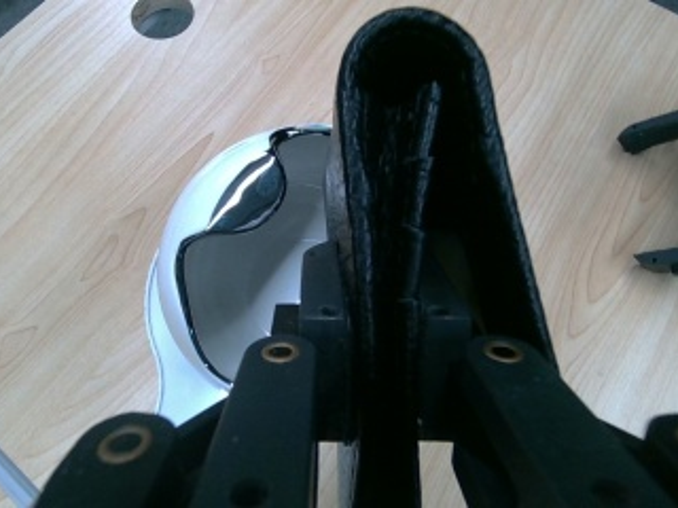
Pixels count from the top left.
- I'd like the distance from the camera to the spot at pixel 9,223. Use inches. Number only.
= 12
- The spot at pixel 600,221 is how far from the camera? Use inches. Number only.
= 13
- For the spot at pixel 284,106 and the spot at pixel 445,291, which is farther from the camera?
= spot at pixel 284,106
- Work out how far the spot at pixel 628,462 is from the camera's viewpoint. Use inches. Number only.
= 2
- Depth reading at the spot at pixel 299,79? Use inches. Number only.
= 14
